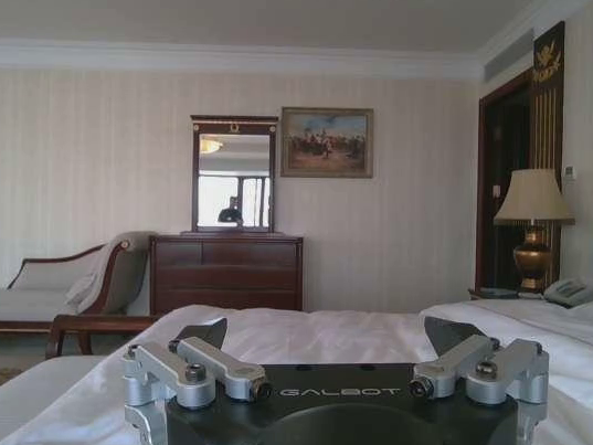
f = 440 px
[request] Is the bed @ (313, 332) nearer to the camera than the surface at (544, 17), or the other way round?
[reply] the bed @ (313, 332)
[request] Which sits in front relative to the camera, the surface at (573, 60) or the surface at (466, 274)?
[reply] the surface at (573, 60)
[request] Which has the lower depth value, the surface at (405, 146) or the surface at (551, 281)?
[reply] the surface at (551, 281)
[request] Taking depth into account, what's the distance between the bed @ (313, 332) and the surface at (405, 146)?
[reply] approximately 2.62 meters
